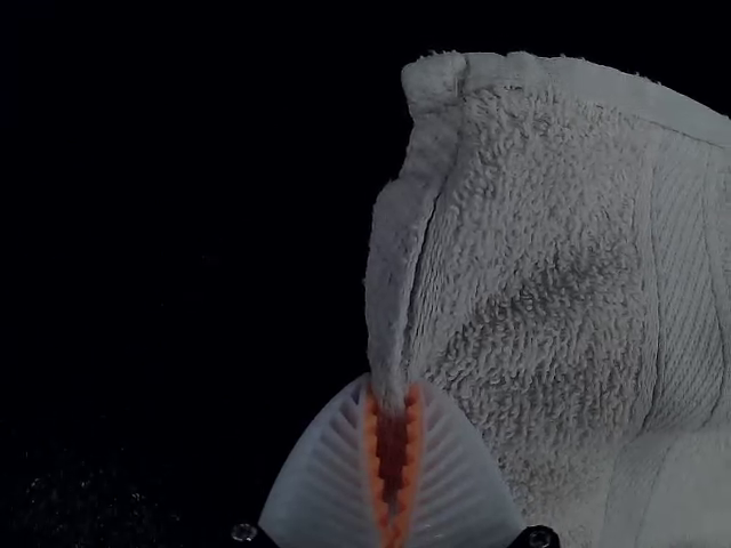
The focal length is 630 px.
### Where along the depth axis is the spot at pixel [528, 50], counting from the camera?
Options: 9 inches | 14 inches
9 inches

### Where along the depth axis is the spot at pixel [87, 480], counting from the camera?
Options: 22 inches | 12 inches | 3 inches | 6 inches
6 inches

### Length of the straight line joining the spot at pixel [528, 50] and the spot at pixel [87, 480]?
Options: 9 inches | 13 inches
9 inches

